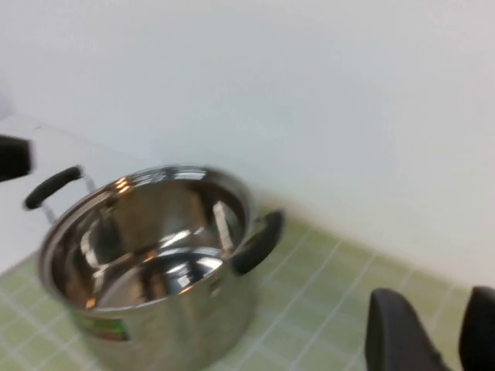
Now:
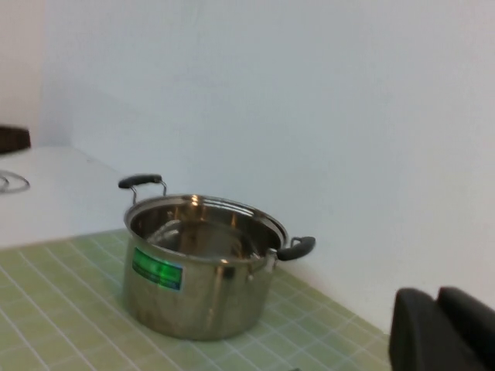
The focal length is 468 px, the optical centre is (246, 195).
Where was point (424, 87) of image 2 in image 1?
out of view
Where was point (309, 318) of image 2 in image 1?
[317, 280]
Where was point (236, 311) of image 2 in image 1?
[217, 328]
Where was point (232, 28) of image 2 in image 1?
out of view
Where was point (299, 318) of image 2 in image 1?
[304, 286]
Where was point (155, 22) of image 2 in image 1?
out of view
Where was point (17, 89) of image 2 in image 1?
out of view
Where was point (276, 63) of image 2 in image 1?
out of view
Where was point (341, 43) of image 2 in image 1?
out of view
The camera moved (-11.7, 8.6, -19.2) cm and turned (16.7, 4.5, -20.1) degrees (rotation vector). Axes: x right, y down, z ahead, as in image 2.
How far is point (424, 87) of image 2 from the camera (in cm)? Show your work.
Match in image 1: out of view, so can't triangulate
Depth ~ 61.2 cm
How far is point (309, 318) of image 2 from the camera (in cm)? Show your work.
Match in image 1: (317, 280)
Lens distortion: small
Corrected for the turn = (317, 280) rotated by (-16.7, -4.5, 20.1) degrees = (224, 445)
Disparity in y = 445 - 318 = 127 px
Pixels from centre = 445 - 195 = 250 px
Depth = (focal length * move down - pixels from centre * move ahead) / disparity = (468 * 8.6 - 250 * (-19.2)) / 127 = (4024.8 - (-4800)) / 127 = 8824.8 / 127 = 69.5 cm
